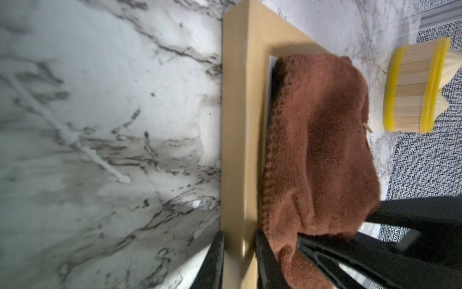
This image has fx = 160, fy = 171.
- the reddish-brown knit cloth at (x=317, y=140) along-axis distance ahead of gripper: 2.3 centimeters.
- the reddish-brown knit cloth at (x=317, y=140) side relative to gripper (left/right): Right.
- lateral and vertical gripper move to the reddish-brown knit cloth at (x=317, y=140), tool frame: Right by 4.8 centimeters / up by 4.9 centimeters.
